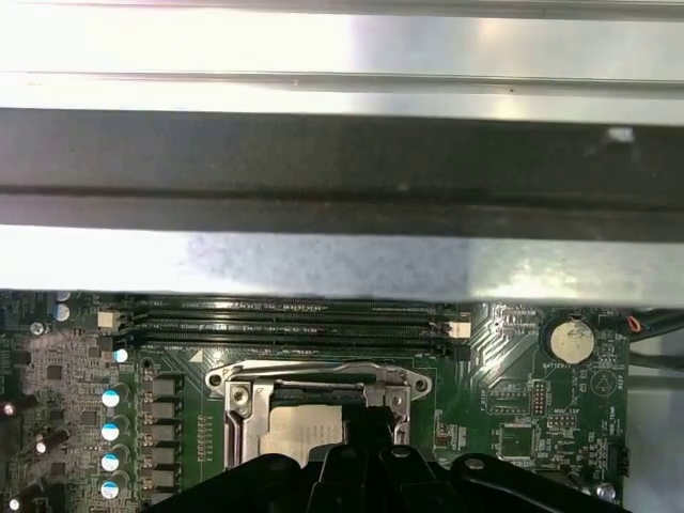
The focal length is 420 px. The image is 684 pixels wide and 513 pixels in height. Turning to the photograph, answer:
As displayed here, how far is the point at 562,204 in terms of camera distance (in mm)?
44

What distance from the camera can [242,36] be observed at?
0.21 m

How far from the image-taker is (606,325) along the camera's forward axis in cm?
19.5

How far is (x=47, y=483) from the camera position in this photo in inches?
7.71

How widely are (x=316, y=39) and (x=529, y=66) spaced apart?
0.359 feet

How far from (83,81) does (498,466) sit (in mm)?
247

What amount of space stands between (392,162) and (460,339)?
15.3 centimetres

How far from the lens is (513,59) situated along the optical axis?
213 millimetres

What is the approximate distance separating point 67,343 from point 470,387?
0.623 feet

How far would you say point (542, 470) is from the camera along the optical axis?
19.7cm

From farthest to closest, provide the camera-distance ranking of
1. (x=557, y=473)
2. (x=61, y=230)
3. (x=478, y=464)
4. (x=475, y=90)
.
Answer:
(x=475, y=90) → (x=557, y=473) → (x=478, y=464) → (x=61, y=230)

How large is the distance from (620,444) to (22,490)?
0.918ft

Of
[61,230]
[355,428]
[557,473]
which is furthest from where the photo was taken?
[557,473]

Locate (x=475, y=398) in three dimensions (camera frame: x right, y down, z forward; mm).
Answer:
(62, 64, 197)

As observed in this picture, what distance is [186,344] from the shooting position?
7.70 inches

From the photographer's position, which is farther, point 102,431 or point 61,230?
point 102,431

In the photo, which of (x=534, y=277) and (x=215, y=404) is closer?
(x=534, y=277)

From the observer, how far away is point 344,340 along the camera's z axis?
7.65 inches

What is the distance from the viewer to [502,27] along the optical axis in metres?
0.21

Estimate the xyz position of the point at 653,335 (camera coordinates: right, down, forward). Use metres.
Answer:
(0.154, 0.036, 0.207)

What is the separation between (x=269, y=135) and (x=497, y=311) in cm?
17.6

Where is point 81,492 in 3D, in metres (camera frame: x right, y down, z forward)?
(-0.123, 0.109, 0.198)

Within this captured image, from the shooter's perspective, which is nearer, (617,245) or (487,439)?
(617,245)
